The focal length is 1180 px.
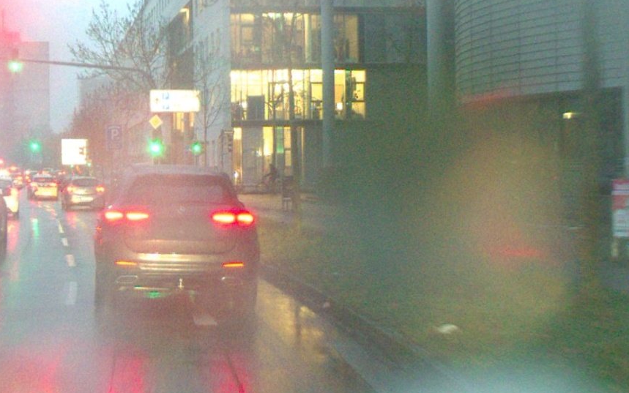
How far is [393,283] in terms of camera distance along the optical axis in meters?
14.3

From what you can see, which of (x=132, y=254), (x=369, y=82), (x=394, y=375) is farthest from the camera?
(x=369, y=82)

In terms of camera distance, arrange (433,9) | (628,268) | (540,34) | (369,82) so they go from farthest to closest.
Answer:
1. (369,82)
2. (433,9)
3. (540,34)
4. (628,268)

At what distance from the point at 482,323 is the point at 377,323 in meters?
1.05

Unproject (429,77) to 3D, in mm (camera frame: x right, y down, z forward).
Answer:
(4024, -3993, 42314)

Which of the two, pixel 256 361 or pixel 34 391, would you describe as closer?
pixel 34 391

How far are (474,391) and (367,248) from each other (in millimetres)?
11622

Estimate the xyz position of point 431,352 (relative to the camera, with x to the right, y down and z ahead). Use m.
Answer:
(0.95, 1.22, 9.88)

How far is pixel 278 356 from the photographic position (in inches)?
491

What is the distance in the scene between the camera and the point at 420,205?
4378cm

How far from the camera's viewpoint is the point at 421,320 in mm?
11329

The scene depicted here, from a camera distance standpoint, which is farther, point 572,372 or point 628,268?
point 628,268

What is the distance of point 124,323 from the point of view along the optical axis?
1223 centimetres

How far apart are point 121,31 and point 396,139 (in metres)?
16.2

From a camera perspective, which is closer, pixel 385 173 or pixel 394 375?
pixel 394 375

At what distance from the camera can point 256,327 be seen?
40.7ft

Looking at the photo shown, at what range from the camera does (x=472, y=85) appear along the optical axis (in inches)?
1734

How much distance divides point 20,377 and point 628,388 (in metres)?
4.38

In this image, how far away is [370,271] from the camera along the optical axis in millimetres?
16205

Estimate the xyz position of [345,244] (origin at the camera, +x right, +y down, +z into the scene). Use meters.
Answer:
(0.57, 0.87, 22.69)

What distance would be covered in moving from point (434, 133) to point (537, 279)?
27.9 metres

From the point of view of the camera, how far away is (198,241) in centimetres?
1248

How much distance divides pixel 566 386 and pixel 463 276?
24.4 feet
